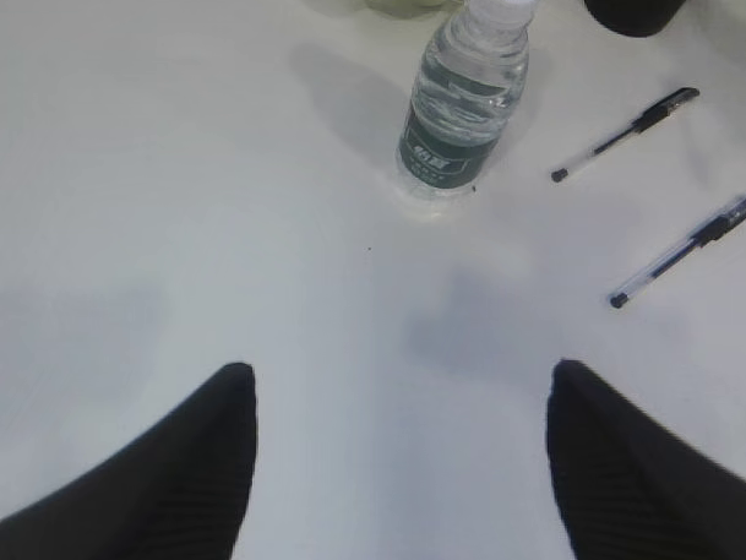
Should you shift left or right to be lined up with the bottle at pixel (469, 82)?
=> Right!
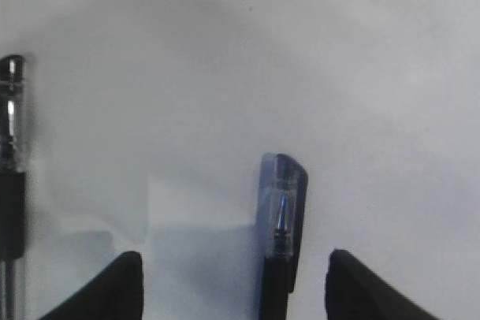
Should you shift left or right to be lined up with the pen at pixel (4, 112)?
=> Left!
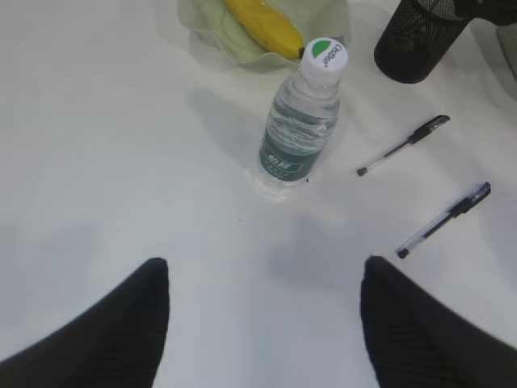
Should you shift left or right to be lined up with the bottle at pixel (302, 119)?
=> Right!
